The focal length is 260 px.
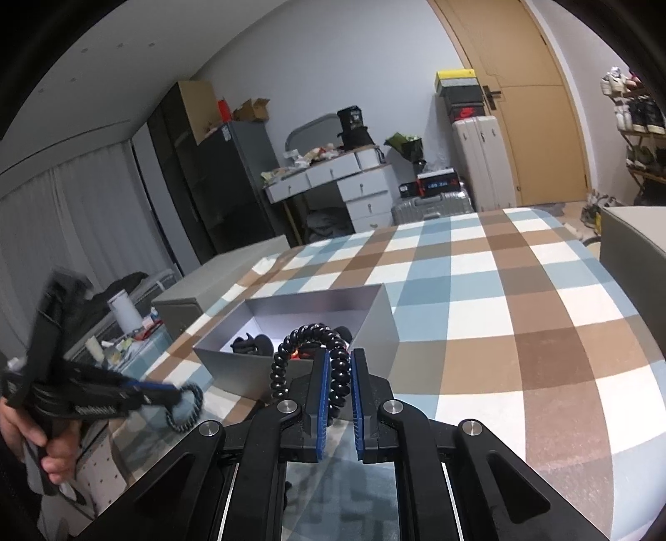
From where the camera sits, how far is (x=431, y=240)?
0.447 meters

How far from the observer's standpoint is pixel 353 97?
1.664 metres

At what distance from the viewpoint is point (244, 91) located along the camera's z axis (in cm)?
187.9

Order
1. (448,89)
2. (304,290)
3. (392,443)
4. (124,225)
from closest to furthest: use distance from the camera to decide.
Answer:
(392,443), (304,290), (448,89), (124,225)

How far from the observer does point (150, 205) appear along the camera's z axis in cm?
245.1

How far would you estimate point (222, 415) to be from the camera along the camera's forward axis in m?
0.218

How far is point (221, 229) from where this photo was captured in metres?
2.331

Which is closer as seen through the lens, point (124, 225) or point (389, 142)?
point (389, 142)

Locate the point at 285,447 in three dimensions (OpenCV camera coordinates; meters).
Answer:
(-0.015, 0.044, 0.060)

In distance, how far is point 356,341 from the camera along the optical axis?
160 mm

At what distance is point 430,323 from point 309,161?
6.007 feet

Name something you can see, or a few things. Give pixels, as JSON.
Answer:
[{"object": "grey cases", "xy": [633, 241]}]

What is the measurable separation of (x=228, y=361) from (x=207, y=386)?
11.1cm

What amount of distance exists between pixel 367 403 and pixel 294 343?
70 millimetres

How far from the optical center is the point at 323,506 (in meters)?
0.116

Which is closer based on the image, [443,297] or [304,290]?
[443,297]

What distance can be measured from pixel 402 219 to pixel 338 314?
4.246 ft

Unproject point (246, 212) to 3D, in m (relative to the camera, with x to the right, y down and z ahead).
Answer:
(-0.813, -0.663, 2.041)
